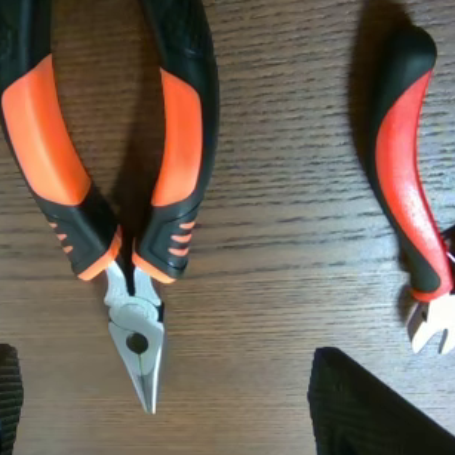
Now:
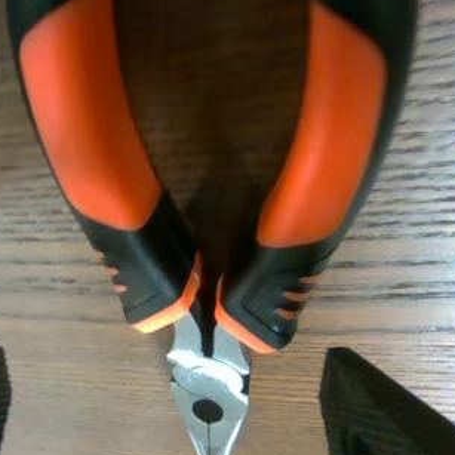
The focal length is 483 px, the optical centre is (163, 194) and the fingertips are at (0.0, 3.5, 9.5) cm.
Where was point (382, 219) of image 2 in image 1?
[215, 195]
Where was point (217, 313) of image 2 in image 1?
[133, 259]
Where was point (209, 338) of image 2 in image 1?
[131, 281]
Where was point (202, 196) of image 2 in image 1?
[106, 179]
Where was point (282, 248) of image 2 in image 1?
[167, 205]
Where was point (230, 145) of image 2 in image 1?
[123, 146]
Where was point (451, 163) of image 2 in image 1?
[249, 159]
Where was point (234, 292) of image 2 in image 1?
[143, 241]
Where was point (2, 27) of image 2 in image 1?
out of view
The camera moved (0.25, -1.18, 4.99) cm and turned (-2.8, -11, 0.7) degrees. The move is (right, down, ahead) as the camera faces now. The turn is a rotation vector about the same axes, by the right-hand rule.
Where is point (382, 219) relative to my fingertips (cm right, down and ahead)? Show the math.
Same point in image 1: (215, 195)
Lens distortion: small
Corrected for the turn = (215, 195) rotated by (2.8, 11, -0.7) degrees = (312, 170)
Parallax in x = 312 - 382 = -70 px
Pixels from centre = 312 - 163 = 149 px
Depth = (focal length × move right - pixels from centre × move ahead) / parallax = (483 × 0.25 - 149 × 4.99) / (-70) = (120.75 - 743.51) / (-70) = -622.76 / (-70) = 8.9 cm
Right of the camera = (x - centre x) × depth / focal length = (382 - 163) × 8.9 / 483 = 4.0 cm
Down from the camera = (y - centre y) × depth / focal length = (219 - 194) × 8.9 / 483 = 0.5 cm
Offset = (right, down, depth) - fingertips = (4.0, 0.5, 8.9) - (0.0, 3.5, 9.5) = (4.0, -3.0, -0.6) cm
Between the fingers? no
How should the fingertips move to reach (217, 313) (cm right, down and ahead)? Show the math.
Same point in image 1: (133, 259)
Lens distortion: small
Corrected for the turn = (133, 259) rotated by (2.8, 11, -0.7) degrees = (227, 235)
Parallax in y = 235 - 313 = -78 px
Pixels from centre = 235 - 194 = 41 px
Depth = (focal length × move down - pixels from centre × move ahead) / parallax = (483 × (-1.18) - 41 × 4.99) / (-78) = (-569.94 - 204.59) / (-78) = -774.53 / (-78) = 9.9 cm
Right of the camera = (x - centre x) × depth / focal length = (217 - 163) × 9.9 / 483 = 1.1 cm
Down from the camera = (y - centre y) × depth / focal length = (313 - 194) × 9.9 / 483 = 2.4 cm
Offset = (right, down, depth) - fingertips = (1.1, 2.4, 9.9) - (0.0, 3.5, 9.5) = (1.1, -1.1, 0.4) cm
Between the fingers? maybe
